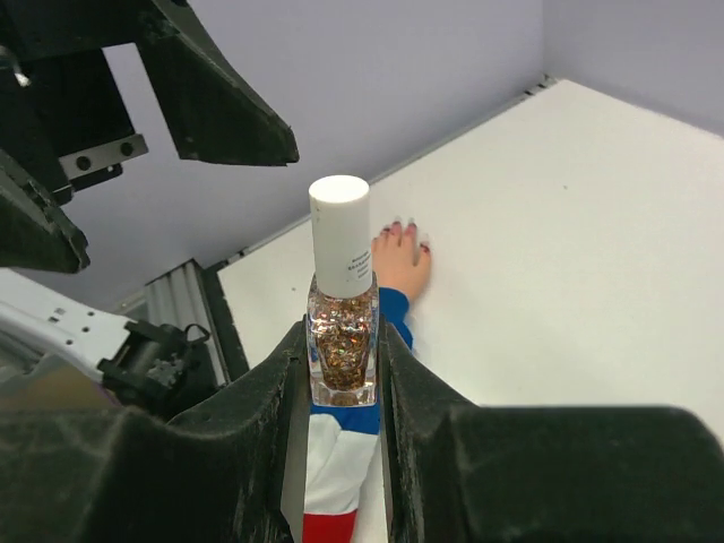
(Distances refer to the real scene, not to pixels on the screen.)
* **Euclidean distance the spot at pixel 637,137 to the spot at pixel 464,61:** 30.5 cm
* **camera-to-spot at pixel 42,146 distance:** 16.7 cm
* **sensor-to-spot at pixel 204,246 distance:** 75.2 cm
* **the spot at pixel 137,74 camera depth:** 56.5 cm
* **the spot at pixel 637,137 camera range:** 64.6 cm
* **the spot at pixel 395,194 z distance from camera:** 72.3 cm
